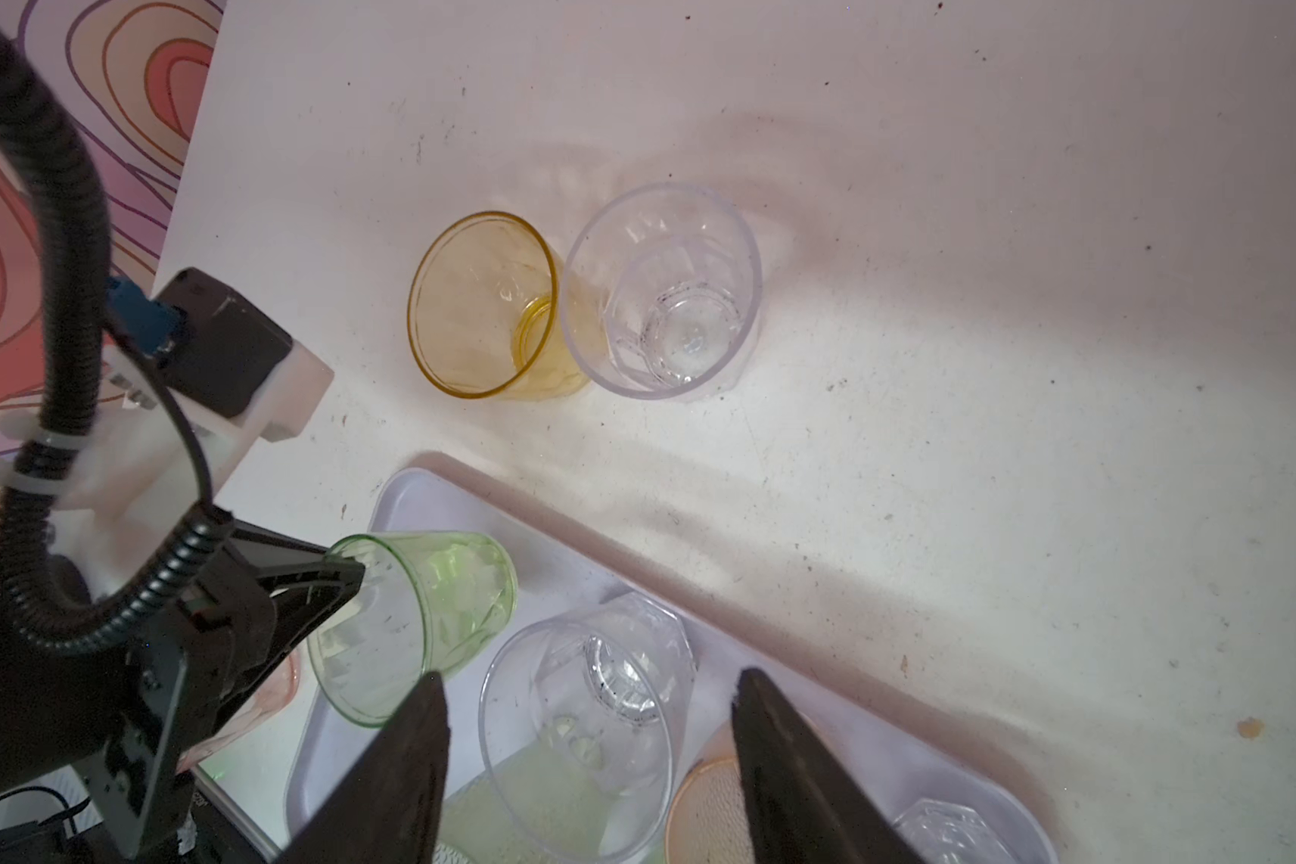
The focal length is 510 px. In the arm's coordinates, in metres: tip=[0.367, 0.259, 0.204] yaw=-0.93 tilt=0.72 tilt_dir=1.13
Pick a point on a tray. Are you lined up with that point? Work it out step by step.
Tray: at (902, 771)
Spot straight below the gripper: (727, 571)
Gap right in the image ≈ 0.075 m
Gap up in the image ≈ -0.077 m
Image right, in the arm's axes = (cos(yaw), sin(yaw)) = (cos(-0.93), sin(-0.93)) = (0.598, -0.802)
Image up, in the arm's axes = (-sin(yaw), cos(yaw)) = (0.802, 0.598)
Move = gap right * image right + gap up * image up = 0.075 * (0.598, -0.802) + (-0.077) * (0.802, 0.598) = (-0.017, -0.106) m
Goal = tip + move = (0.367, 0.259) + (-0.017, -0.106) = (0.350, 0.153) m
Length of the move = sqrt((-0.017)^2 + (-0.106)^2) = 0.107 m
Lined up (within 0.02 m)? 0.107 >= 0.02, so no
